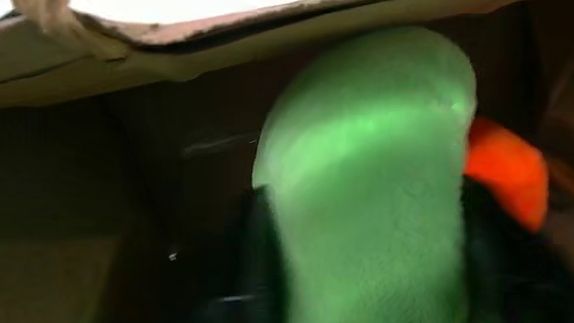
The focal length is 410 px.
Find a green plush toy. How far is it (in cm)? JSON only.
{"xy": [360, 162], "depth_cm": 7.7}
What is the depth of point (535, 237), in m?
0.07
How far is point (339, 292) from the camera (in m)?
0.07
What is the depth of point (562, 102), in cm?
19.0
